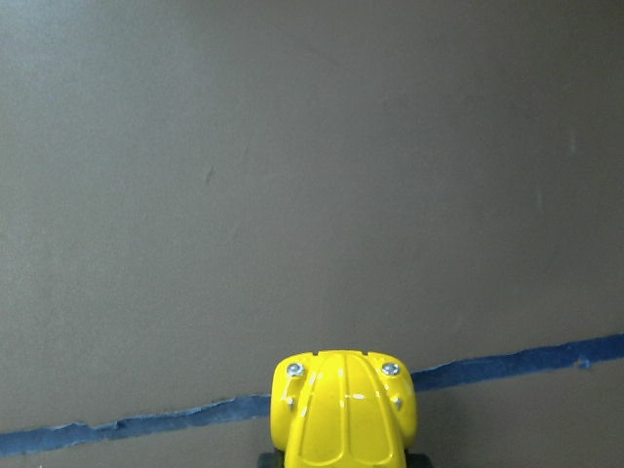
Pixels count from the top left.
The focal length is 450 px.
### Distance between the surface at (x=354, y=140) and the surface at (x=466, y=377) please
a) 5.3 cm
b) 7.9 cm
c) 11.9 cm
c

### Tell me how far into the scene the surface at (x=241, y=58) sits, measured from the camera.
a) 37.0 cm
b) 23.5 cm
b

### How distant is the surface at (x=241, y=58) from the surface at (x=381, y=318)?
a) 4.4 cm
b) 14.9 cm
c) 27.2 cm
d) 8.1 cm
b

